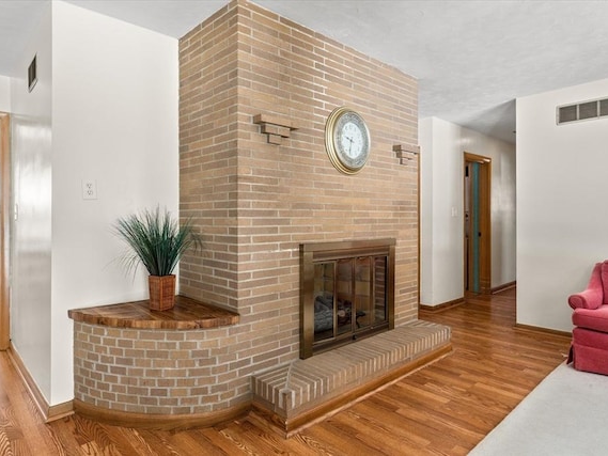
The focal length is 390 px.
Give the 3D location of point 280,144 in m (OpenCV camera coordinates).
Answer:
(-0.16, -0.55, 2.58)

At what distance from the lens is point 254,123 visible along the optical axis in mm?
2460

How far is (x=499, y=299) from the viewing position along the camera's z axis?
5869 millimetres

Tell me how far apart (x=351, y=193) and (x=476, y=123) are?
3.32 meters

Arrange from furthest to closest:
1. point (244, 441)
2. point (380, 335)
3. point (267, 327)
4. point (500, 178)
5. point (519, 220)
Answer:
point (500, 178)
point (519, 220)
point (380, 335)
point (267, 327)
point (244, 441)

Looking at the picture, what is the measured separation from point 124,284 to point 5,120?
2212 mm

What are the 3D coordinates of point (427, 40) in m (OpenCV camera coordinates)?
(0.92, -1.40, 2.96)

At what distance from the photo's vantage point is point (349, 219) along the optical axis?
3099 millimetres

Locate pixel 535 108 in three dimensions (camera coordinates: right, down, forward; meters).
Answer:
(2.47, -1.27, 4.24)

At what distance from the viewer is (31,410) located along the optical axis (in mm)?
2440

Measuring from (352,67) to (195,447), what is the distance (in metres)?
2.81

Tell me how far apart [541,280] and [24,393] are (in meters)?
4.74

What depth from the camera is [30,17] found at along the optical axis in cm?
249

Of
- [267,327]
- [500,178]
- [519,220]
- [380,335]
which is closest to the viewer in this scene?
[267,327]

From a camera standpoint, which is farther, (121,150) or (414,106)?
(414,106)

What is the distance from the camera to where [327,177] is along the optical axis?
115 inches

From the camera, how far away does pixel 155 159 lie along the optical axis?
2792 mm

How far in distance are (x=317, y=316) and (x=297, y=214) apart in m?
0.79

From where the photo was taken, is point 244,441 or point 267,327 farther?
point 267,327

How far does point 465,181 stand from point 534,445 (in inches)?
189

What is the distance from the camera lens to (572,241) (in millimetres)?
4000

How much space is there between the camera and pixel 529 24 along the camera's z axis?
2.74 meters

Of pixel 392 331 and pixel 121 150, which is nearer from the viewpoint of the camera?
pixel 121 150
